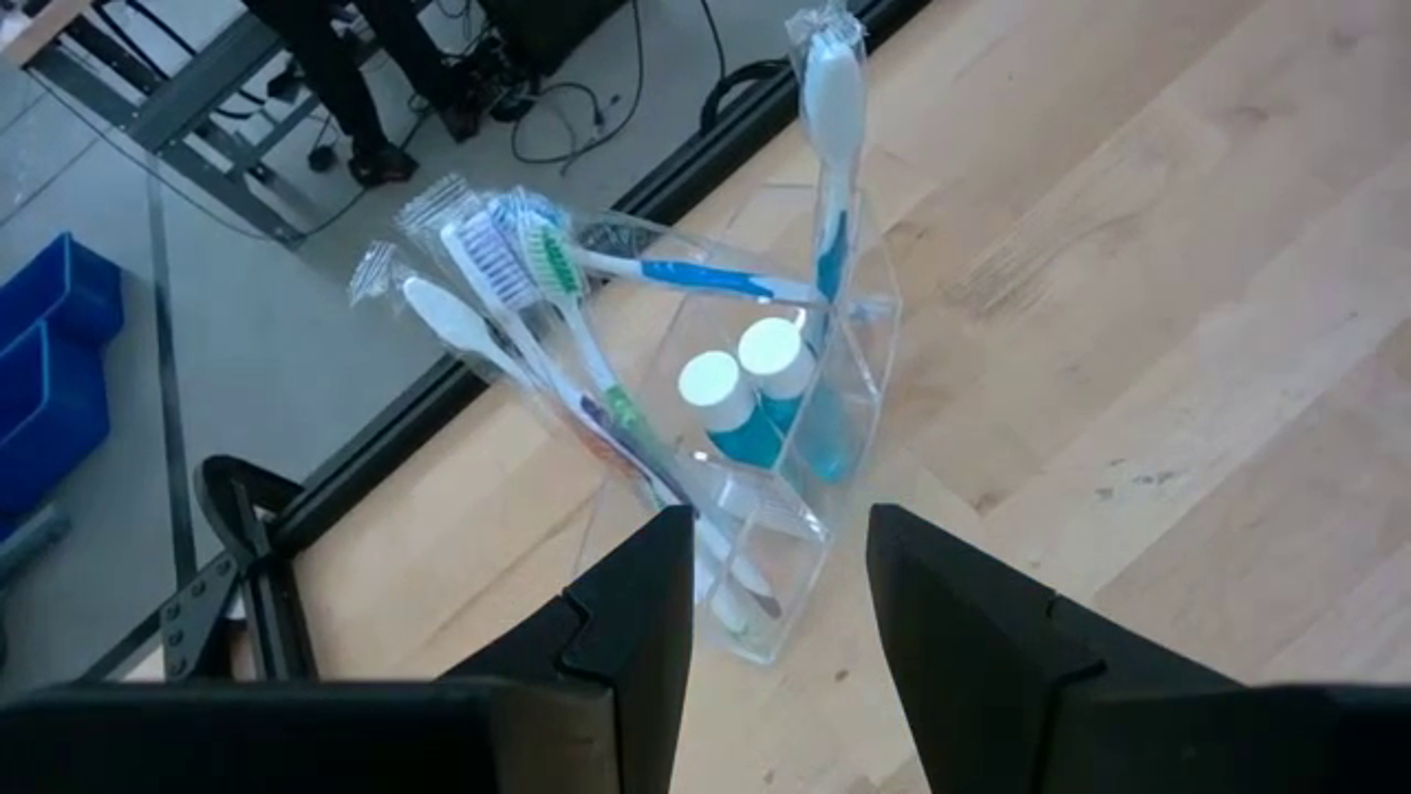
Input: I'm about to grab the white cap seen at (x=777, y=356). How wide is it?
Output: ~1.1 in
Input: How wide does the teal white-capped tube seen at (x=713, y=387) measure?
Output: ~0.8 in
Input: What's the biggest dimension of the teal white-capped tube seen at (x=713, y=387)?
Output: ~1.8 in
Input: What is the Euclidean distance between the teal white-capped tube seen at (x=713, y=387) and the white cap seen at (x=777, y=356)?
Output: ~0.9 in
